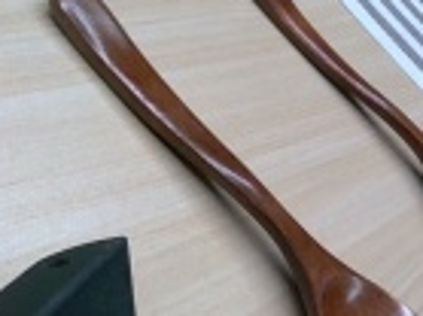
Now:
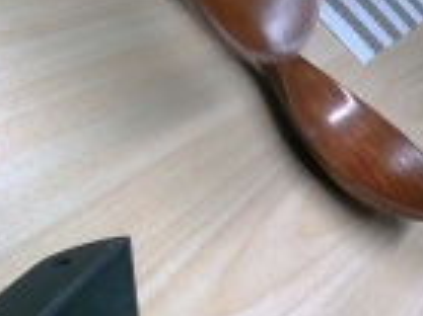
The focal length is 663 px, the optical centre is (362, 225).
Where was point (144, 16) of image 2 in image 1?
[344, 133]
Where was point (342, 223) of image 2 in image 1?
out of view
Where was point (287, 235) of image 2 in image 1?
out of view
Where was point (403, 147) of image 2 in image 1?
out of view
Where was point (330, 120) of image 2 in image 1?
out of view
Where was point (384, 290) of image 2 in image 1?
out of view
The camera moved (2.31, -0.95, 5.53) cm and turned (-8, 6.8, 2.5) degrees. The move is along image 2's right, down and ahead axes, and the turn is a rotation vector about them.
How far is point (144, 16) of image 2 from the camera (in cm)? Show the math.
Same point in image 1: (344, 133)
Lens distortion: small
With the camera's turn undone = (344, 133) rotated by (8, -6.8, -2.5) degrees = (257, 37)
Shift in x = 257 - 144 = 113 px
Pixels from centre = 257 - 362 = -105 px
Depth = (focal length * move right - pixels from centre * move ahead) / shift = (663 * 2.31 - (-105) * 5.53) / 113 = (1531.53 - (-580.65)) / 113 = 2112.18 / 113 = 18.7 cm
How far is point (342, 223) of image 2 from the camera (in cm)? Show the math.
Same point in image 1: out of view, so can't triangulate
Estimated depth: about 19.5 cm
